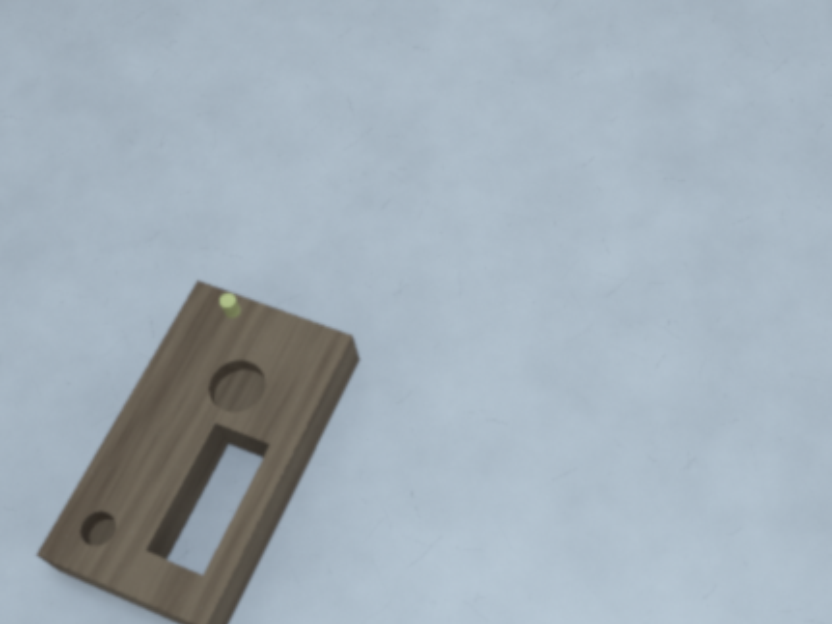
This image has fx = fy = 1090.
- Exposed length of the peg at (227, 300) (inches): 0.6
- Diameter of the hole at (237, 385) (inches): 1.5
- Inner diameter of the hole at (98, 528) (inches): 0.9
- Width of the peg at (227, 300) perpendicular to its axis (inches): 0.4
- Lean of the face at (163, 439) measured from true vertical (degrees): 90
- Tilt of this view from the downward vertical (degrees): 29
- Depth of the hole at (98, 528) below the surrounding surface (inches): 0.6
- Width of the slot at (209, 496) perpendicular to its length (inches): 1.6
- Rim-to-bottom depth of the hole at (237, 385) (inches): 0.6
